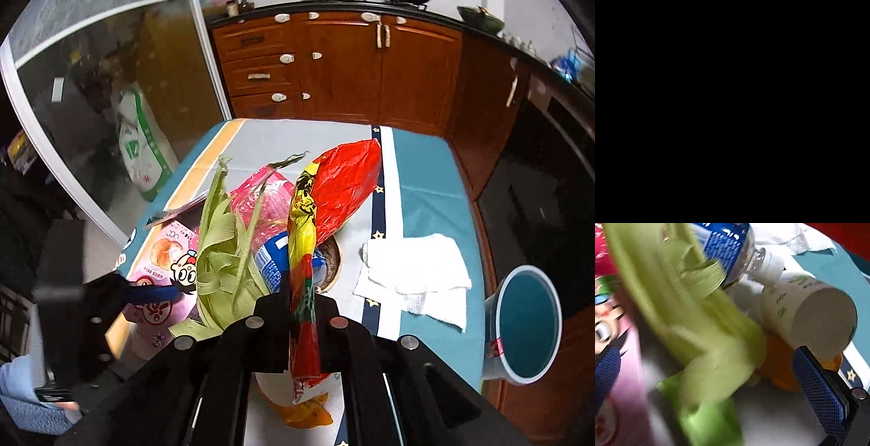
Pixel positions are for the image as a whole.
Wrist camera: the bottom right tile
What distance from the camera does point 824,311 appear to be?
0.449 feet

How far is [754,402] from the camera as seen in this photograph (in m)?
0.191

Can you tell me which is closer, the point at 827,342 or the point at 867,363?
the point at 827,342

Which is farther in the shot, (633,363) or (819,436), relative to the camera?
(819,436)

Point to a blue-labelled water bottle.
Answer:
(722, 234)

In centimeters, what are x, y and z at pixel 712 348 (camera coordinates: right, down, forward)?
(-1.1, 0.8, 11.7)

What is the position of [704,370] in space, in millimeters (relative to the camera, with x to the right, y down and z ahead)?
(-14, 19, 109)

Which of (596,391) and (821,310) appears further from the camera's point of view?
(821,310)

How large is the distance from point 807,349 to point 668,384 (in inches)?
3.37

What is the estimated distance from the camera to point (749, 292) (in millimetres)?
228

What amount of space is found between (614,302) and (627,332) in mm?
24

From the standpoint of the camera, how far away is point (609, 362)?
9.1cm

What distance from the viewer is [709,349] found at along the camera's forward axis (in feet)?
0.383

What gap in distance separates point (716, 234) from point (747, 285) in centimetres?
9.5

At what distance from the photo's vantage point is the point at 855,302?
27.8 centimetres

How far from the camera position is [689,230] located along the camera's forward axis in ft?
0.371

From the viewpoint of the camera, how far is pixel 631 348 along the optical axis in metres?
0.128

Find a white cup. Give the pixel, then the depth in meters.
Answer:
[812,314], 0.138 meters
